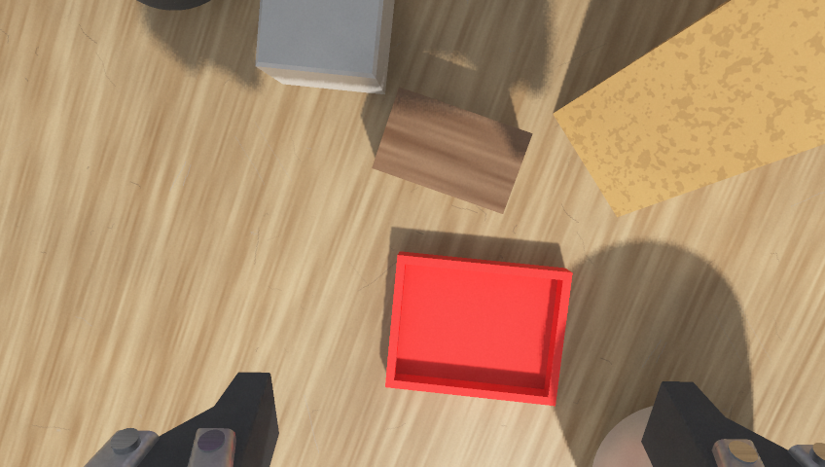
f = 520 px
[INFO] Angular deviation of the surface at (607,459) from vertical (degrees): 9°
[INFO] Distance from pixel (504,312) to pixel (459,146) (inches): 3 inches
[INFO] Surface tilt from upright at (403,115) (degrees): 90°
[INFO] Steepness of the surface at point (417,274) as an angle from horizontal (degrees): 0°
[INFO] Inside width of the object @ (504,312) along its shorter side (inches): 2 inches
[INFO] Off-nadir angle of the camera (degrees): 6°
